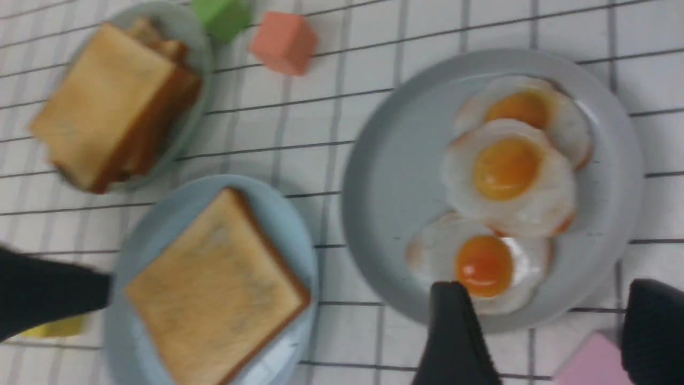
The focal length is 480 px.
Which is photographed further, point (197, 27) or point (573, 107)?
point (197, 27)

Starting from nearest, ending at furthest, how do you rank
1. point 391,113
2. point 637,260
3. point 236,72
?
point 637,260
point 391,113
point 236,72

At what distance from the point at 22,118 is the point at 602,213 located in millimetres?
597

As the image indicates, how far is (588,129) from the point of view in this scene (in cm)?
30.7

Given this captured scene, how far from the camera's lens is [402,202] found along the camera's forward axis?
13.70 inches

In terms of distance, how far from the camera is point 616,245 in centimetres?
28.1

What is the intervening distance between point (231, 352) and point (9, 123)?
0.42 metres

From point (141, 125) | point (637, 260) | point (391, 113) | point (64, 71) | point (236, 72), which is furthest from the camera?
point (64, 71)

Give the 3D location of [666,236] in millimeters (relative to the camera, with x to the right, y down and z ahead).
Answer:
(182, 20, 282)

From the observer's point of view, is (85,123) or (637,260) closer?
(637,260)

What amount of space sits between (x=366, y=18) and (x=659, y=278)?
0.28 m

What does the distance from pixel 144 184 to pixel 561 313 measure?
36.2cm

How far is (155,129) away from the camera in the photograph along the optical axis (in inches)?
16.35

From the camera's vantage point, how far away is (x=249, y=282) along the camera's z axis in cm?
36.0

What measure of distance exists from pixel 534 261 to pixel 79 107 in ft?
1.26

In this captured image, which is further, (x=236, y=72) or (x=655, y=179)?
(x=236, y=72)

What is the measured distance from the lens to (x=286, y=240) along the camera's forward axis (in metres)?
0.38

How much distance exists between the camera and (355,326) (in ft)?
1.12

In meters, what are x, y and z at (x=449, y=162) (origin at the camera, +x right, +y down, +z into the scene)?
(0.066, -0.026, 0.329)

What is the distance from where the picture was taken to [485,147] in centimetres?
31.7

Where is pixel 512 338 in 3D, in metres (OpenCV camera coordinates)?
(0.099, 0.085, 0.301)

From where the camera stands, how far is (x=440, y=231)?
0.33 metres

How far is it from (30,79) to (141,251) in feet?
1.00
